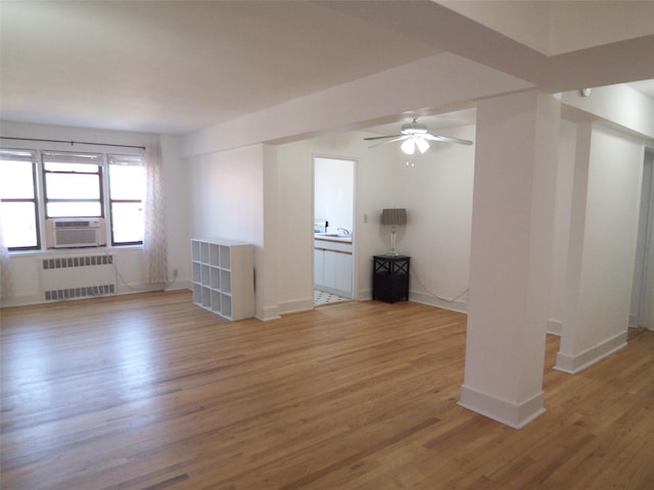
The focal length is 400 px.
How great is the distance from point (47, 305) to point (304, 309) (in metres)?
3.85

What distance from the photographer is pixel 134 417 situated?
9.63 feet

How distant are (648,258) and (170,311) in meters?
6.32

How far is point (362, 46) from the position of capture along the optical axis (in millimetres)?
2805

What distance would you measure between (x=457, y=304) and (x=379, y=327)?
1466mm

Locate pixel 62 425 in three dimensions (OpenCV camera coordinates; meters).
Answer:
(-1.84, 1.26, 2.82)

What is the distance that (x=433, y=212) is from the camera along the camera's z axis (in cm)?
614

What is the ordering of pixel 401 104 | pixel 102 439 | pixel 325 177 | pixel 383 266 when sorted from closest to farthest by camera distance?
pixel 102 439
pixel 401 104
pixel 383 266
pixel 325 177

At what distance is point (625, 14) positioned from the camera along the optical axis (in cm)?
185

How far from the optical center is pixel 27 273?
601 cm

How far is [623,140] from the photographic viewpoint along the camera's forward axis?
3.97 metres

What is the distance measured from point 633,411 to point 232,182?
16.9 ft

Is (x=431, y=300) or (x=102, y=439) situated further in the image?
(x=431, y=300)

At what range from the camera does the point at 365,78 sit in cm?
353

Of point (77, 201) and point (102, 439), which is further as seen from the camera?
point (77, 201)

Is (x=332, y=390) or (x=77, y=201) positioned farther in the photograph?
(x=77, y=201)

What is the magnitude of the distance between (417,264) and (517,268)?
3710 millimetres

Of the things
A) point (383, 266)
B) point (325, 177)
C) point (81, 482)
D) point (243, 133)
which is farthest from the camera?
point (325, 177)

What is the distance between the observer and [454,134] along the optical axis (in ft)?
19.0

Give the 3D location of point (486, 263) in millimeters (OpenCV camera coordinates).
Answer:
(1137, 134, 2871)

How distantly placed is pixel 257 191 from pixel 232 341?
6.43ft

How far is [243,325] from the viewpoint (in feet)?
16.9

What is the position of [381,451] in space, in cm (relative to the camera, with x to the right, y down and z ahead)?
(34, 129, 252)
